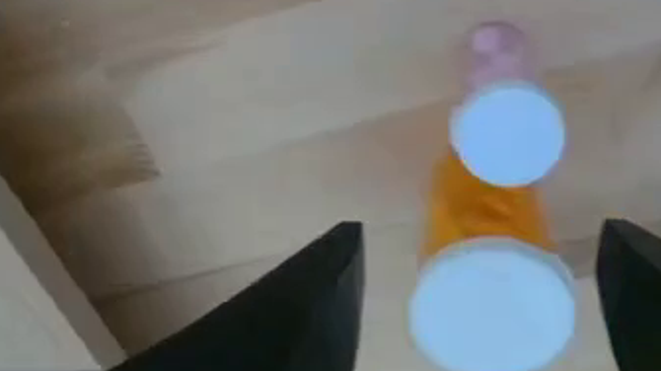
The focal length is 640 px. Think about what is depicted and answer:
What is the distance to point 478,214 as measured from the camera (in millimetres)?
177

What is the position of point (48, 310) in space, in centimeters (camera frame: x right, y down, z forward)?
(-8.9, 4.0, 22.4)

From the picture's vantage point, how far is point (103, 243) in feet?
0.864

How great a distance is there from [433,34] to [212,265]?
0.127m

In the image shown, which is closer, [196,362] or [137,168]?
[196,362]

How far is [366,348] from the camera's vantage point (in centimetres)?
27.2

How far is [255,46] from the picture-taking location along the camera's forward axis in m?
0.210

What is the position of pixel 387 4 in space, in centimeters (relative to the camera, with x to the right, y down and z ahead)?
(1.8, -5.6, 19.5)

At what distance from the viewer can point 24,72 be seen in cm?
22.9

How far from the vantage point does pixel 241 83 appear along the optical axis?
0.715 feet

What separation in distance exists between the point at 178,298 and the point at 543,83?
0.167m

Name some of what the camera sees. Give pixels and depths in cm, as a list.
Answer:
- larger orange bottle (494, 298): 16.6 cm

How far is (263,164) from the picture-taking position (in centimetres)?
23.3

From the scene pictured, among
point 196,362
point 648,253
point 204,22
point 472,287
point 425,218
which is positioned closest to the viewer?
point 196,362

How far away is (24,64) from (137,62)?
0.039 metres

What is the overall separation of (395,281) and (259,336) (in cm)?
18.6

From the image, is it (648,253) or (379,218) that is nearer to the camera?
(648,253)

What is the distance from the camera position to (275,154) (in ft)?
0.755
